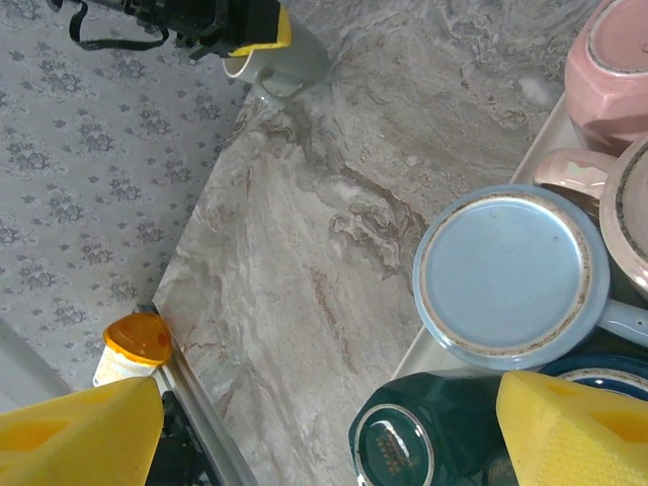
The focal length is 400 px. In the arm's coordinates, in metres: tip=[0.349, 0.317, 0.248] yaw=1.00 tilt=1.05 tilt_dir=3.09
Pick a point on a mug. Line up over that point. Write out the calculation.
Mug: at (289, 63)
Spot straight below the gripper: (563, 402)
Offset right in the image ≈ -0.172 m
Offset up in the image ≈ 0.351 m
Image right, in the arm's axes = (cos(yaw), sin(yaw)) = (cos(1.00), sin(1.00)) = (0.540, 0.841)
Image up, in the arm's axes = (-sin(yaw), cos(yaw)) = (-0.841, 0.540)
Move = offset right × image right + offset up × image up = -0.172 × (0.540, 0.841) + 0.351 × (-0.841, 0.540) = (-0.388, 0.045) m
Target = tip + move = (0.349, 0.317) + (-0.388, 0.045) = (-0.039, 0.362) m
Length of the move = √((-0.388)² + 0.045²) = 0.391 m
Already lined up (within 0.02 m)? 0.391 ≥ 0.02, so no
